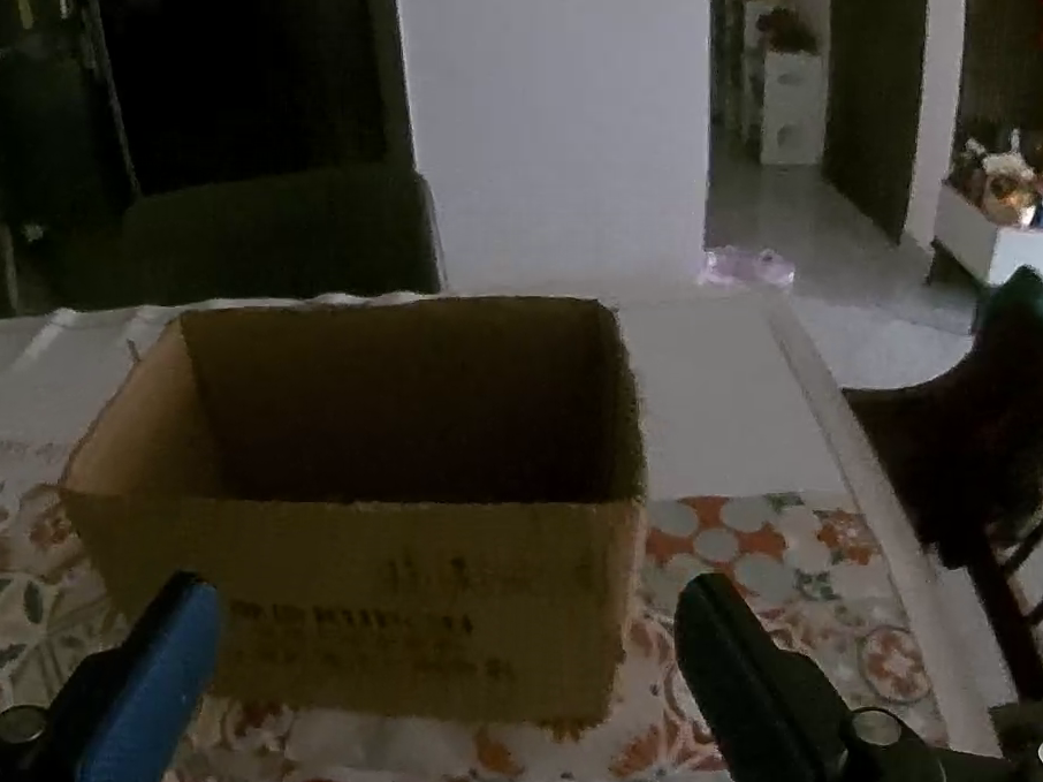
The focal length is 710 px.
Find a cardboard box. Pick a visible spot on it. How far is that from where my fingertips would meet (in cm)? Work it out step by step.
Where the fingertips would meet: pixel (454, 579), depth ≈ 12.9 cm
Cardboard box: pixel (447, 544), depth ≈ 23.7 cm
Forward = object depth - fingertip depth = 23.7 - 12.9 = 10.8 cm
Right of the fingertips ≈ -0.2 cm
Down from the fingertips ≈ 1.8 cm
Distance = sqrt(forward^2 + right^2 + down^2) = sqrt(10.8^2 + (-0.2)^2 + 1.8^2) = 11.0 cm
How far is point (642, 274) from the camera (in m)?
1.49
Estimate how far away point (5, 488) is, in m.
0.50
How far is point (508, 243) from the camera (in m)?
1.47
